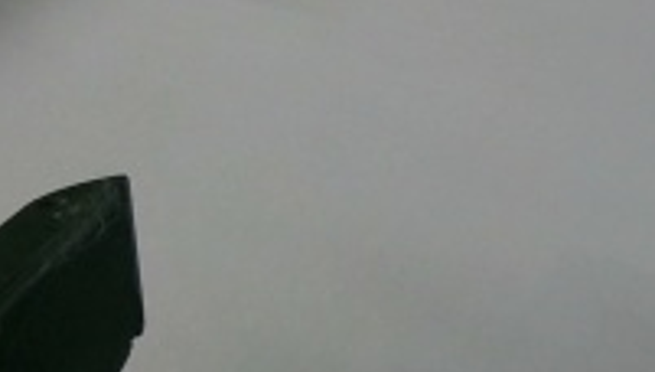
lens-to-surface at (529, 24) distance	8.8 in
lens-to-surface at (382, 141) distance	7.9 in
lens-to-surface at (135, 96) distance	9.3 in
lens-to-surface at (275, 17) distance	10.0 in
